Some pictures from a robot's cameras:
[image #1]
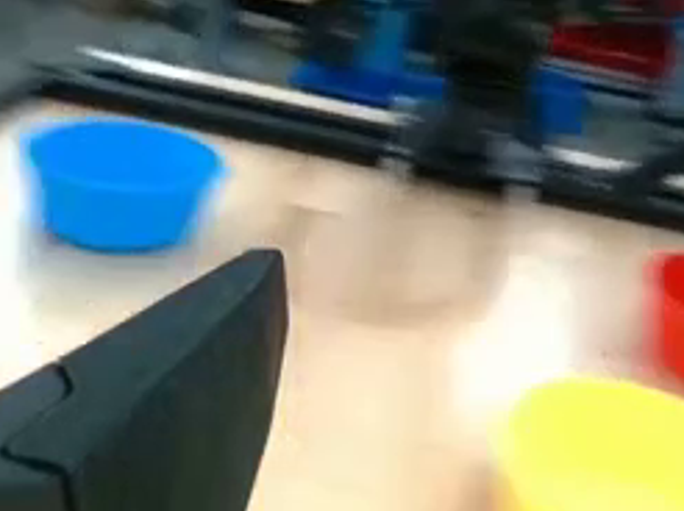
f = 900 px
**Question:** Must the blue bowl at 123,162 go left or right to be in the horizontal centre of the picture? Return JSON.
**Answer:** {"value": "right"}

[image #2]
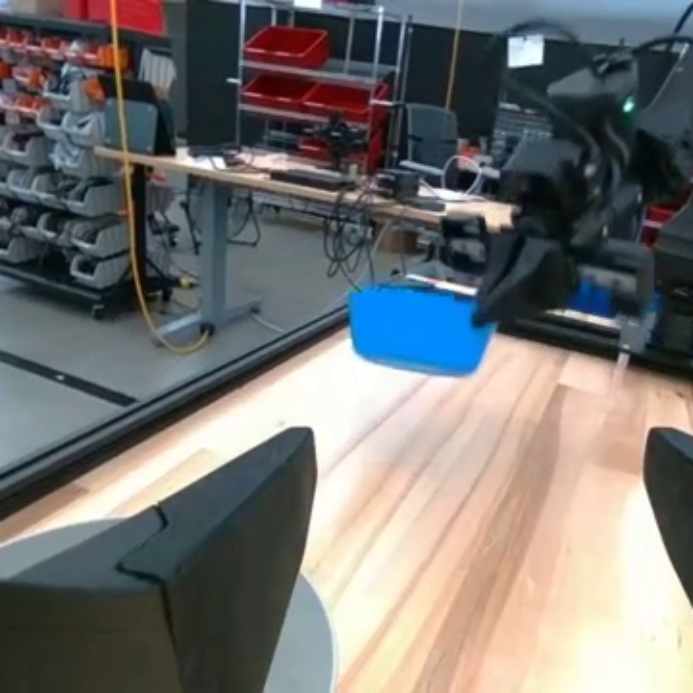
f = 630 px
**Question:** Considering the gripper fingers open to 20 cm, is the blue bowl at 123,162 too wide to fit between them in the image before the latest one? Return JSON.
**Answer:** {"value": false}

